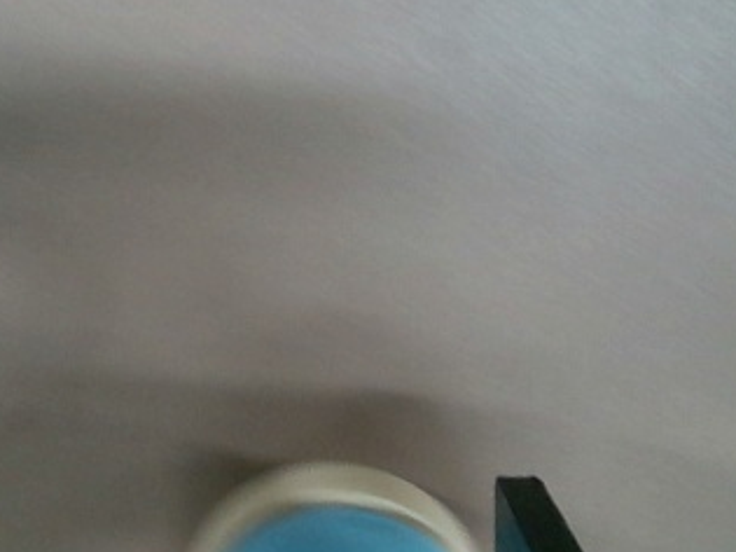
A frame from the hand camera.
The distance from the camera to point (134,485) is 19.7 cm.
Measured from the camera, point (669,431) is 20.0 cm away.
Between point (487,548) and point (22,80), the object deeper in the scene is point (487,548).
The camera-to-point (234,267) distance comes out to 18.7 cm.
